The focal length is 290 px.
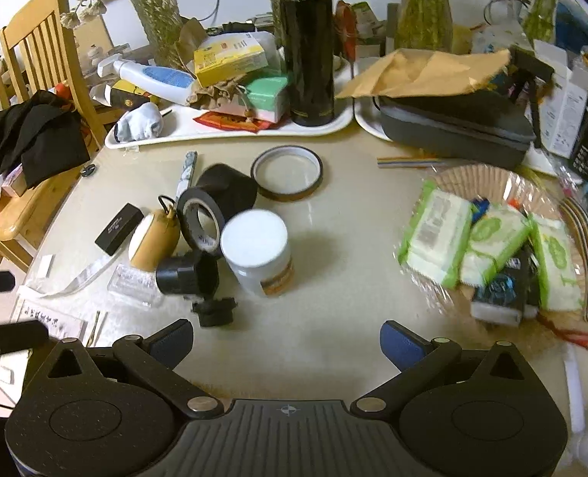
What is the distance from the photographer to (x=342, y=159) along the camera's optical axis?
346 mm

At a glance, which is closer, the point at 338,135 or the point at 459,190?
the point at 459,190

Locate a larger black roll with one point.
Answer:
(230, 187)

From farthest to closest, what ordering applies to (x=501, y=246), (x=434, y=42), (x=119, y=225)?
(x=434, y=42), (x=119, y=225), (x=501, y=246)

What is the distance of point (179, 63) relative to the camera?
452 millimetres

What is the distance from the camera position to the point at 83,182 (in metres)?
0.391

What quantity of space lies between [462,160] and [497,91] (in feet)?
0.795

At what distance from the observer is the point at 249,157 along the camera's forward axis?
361 millimetres

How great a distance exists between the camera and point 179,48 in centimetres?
39.1

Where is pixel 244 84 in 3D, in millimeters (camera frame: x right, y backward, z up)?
(-66, -352, 213)

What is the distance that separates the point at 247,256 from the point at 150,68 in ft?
1.468

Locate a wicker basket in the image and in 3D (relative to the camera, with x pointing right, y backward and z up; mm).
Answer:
[479,183], at (220, -285, 68)

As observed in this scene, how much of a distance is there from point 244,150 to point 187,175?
0.084 m

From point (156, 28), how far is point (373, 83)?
0.419m

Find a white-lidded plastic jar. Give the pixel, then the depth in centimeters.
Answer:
[259, 252], 21.1 centimeters

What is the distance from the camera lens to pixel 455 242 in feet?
0.723

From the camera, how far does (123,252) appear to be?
0.979 ft

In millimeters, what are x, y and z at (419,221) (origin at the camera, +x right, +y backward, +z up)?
(113, -242, 16)

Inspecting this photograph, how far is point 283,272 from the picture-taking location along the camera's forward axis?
232 mm

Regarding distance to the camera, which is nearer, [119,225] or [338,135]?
[119,225]

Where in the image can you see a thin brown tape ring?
[287,173]
